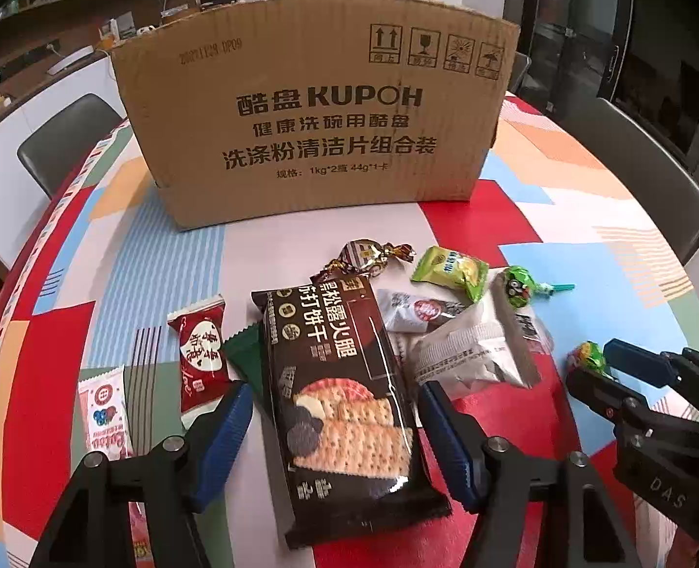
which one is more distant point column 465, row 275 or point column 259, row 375 point column 465, row 275
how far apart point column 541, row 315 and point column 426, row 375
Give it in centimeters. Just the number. 10.3
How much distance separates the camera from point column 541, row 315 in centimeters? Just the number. 16.0
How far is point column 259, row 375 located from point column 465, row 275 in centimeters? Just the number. 12.0
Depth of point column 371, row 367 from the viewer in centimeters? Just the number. 11.6
